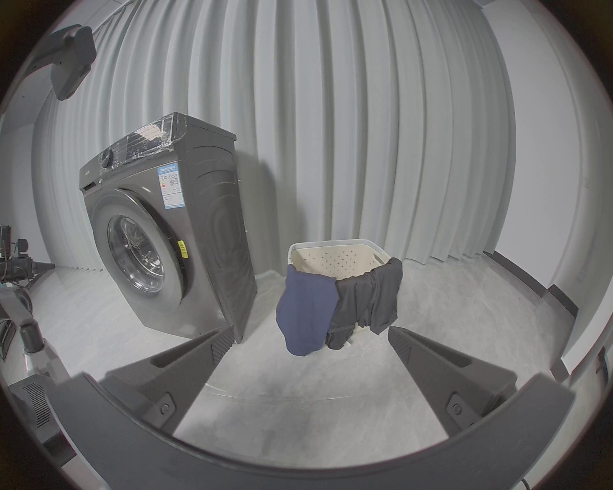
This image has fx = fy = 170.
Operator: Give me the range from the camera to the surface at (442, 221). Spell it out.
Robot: One hundred three centimetres.
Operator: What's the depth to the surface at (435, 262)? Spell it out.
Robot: One hundred seventeen centimetres.
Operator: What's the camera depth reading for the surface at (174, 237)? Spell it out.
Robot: Thirty-nine centimetres.
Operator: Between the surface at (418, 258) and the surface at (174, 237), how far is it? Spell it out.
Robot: One hundred forty-four centimetres.
